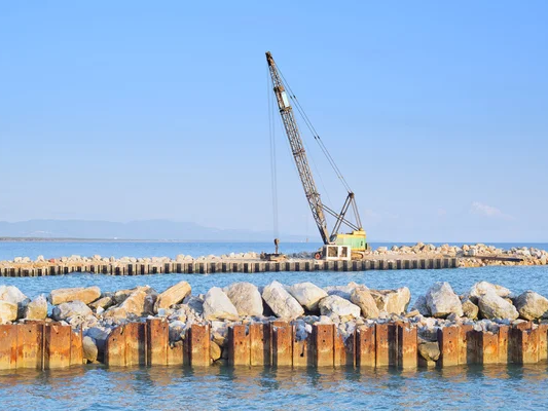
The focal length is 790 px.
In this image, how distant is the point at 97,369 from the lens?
16.0 metres

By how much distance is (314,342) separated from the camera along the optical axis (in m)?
15.9

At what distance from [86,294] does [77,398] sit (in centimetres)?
716

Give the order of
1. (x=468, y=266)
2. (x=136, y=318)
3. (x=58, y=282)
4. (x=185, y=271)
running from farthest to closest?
(x=468, y=266) > (x=185, y=271) > (x=58, y=282) > (x=136, y=318)

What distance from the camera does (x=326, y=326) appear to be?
15.8 meters

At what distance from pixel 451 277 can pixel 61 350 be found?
41.4 m

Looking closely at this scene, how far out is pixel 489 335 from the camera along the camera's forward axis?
16.4 meters

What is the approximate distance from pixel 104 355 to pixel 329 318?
524 centimetres

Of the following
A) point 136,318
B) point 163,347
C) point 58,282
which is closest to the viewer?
point 163,347

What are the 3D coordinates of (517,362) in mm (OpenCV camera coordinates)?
(5116, 3292, 16503)

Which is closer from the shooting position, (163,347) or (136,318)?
(163,347)

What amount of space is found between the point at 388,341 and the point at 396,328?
39cm

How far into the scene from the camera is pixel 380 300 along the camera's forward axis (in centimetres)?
2024

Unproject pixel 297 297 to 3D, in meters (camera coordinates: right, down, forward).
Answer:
(0.59, 2.31, 19.82)

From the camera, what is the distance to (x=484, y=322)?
18210mm

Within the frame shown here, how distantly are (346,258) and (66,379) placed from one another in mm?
50191

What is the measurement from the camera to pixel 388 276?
54.0 meters

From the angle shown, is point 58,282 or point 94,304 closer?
point 94,304

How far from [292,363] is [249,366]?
0.87 m

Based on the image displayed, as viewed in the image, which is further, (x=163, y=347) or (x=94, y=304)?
(x=94, y=304)

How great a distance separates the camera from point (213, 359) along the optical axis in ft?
53.4

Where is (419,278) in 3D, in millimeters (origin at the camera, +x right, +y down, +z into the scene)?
(9459, 4764, 51020)

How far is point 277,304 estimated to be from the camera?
1944 centimetres
